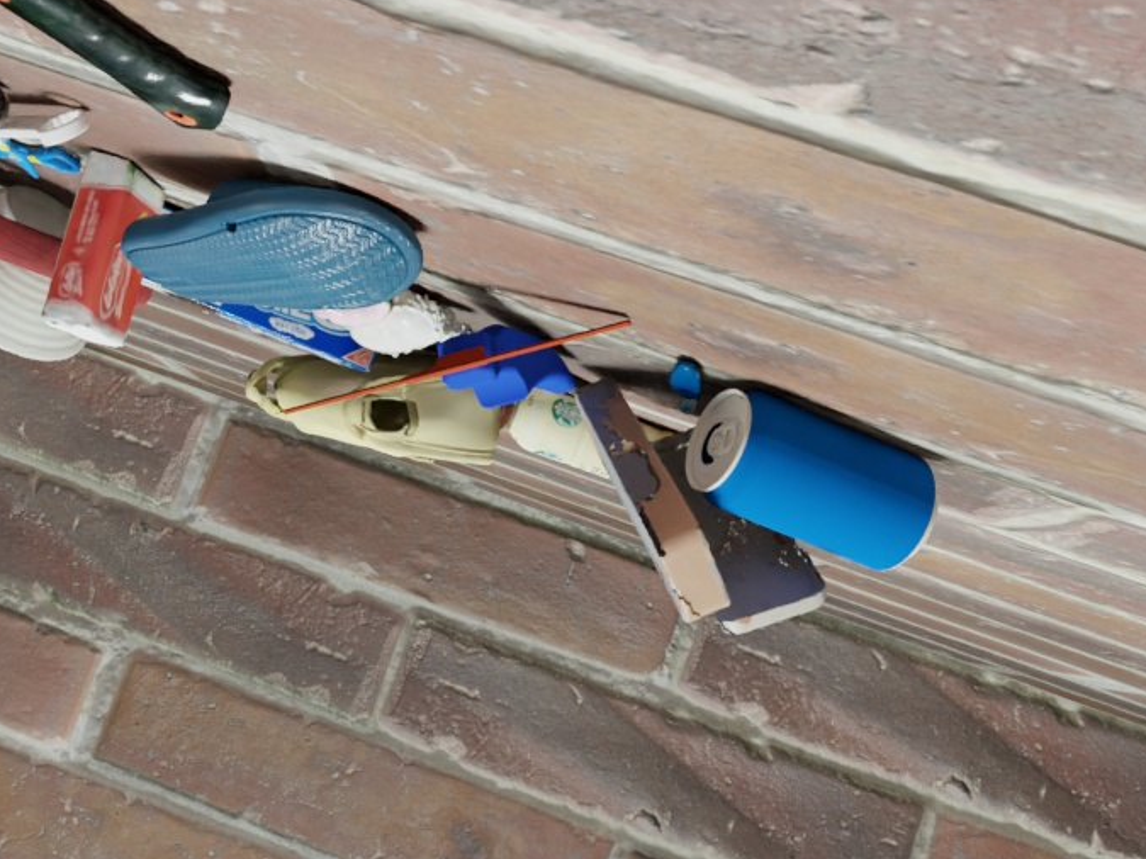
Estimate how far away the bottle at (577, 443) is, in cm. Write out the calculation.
Edge pixels: (502, 428), (668, 435)
Actual size ≈ 13.9 cm
Size in pixels = √((668 − 502)² + (435 − 428)²) = 166 px
Focal length ≈ 1560 px
Depth = focal length × actual size / size in pixels = 1560 × 13.9 / 166 = 130.6 cm
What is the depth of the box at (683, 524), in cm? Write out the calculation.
Edge pixels: (576, 391), (810, 611)
Actual size ≈ 21.8 cm
Size in pixels = √((810 − 576)² + (611 − 391)²) = 321 px
Depth = focal length × actual size / size in pixels = 1560 × 21.8 / 321 = 105.9 cm
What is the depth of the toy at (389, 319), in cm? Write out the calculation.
Edge pixels: (313, 311), (466, 329)
Actual size ≈ 10.7 cm
Size in pixels = √((466 − 313)² + (329 − 311)²) = 154 px
Depth = focal length × actual size / size in pixels = 1560 × 10.7 / 154 = 108.4 cm
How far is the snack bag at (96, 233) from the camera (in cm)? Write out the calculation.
Edge pixels: (132, 161), (84, 341)
Actual size ≈ 12.1 cm
Size in pixels = √((132 − 84)² + (341 − 161)²) = 186 px
Depth = focal length × actual size / size in pixels = 1560 × 12.1 / 186 = 101.5 cm
